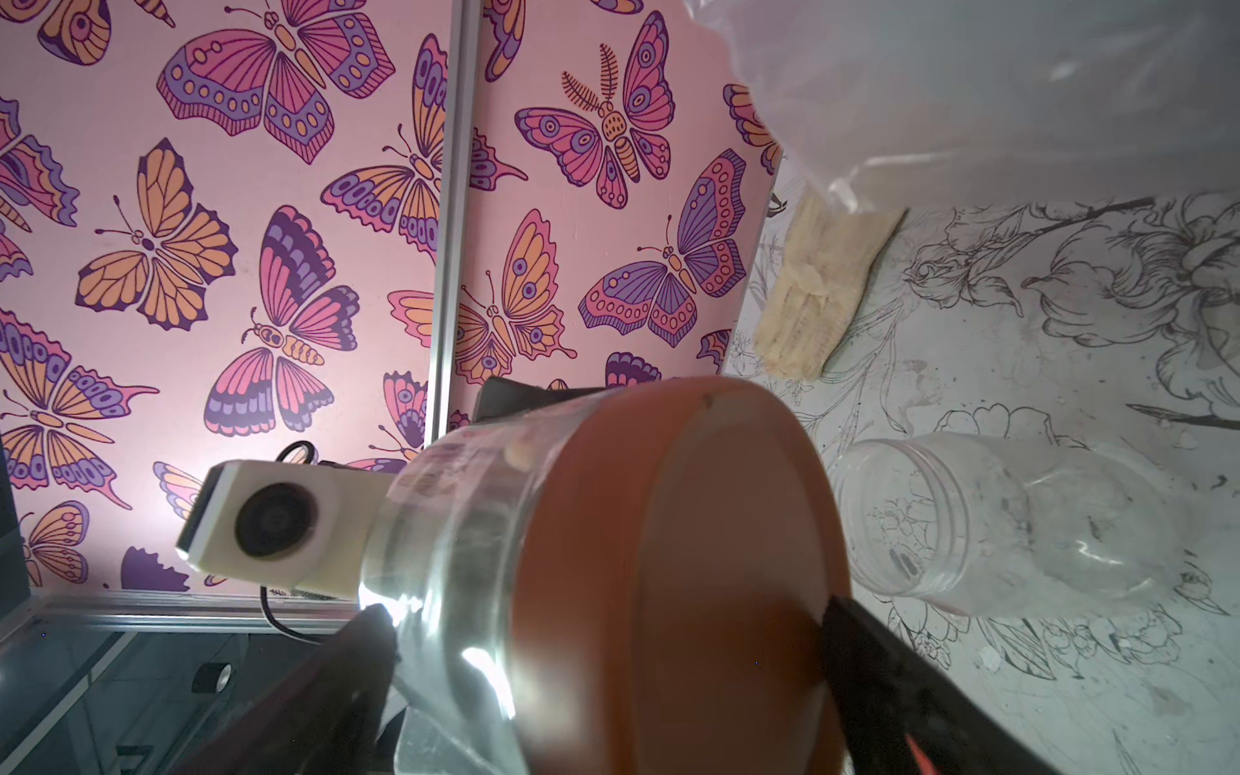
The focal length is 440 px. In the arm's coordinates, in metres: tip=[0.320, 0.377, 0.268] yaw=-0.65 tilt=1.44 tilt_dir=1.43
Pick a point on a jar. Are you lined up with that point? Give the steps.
Jar: at (983, 526)
Where the gripper would land if lowered straight down: right of the picture
Error right in the picture ≈ -0.023 m
Error up in the picture ≈ 0.040 m
Picture right, in the arm's axes = (cos(yaw), sin(yaw)) = (cos(-0.65), sin(-0.65)) = (0.796, -0.605)
Picture up, in the arm's axes = (-sin(yaw), cos(yaw)) = (0.605, 0.796)
Move = error right × picture right + error up × picture up = -0.023 × (0.796, -0.605) + 0.040 × (0.605, 0.796) = (0.006, 0.046) m
Target = tip + move = (0.320, 0.377) + (0.006, 0.046) = (0.326, 0.423) m
Distance to move = √(0.006² + 0.046²) = 0.046 m
Lined up (within 0.02 m)? 0.046 ≥ 0.02, so no
